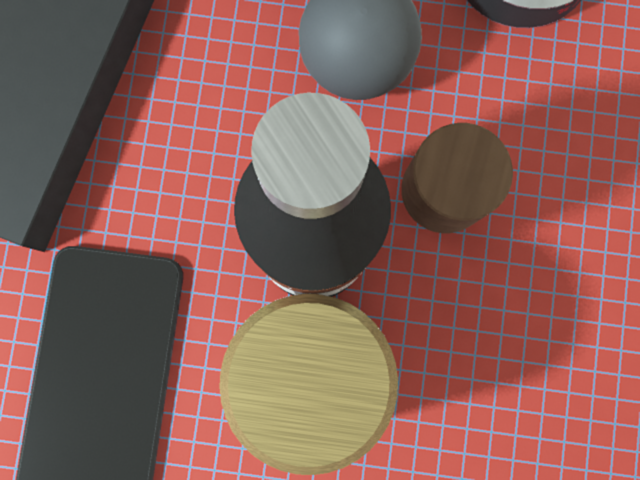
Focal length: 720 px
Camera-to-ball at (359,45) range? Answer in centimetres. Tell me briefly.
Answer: Maybe 36 cm.
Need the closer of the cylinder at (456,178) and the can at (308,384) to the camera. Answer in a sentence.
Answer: It looks like the can is nearer.
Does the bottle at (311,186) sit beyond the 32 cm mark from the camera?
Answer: no
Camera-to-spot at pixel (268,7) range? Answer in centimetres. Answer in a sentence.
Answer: The spot at pixel (268,7) sits about 43 cm away.
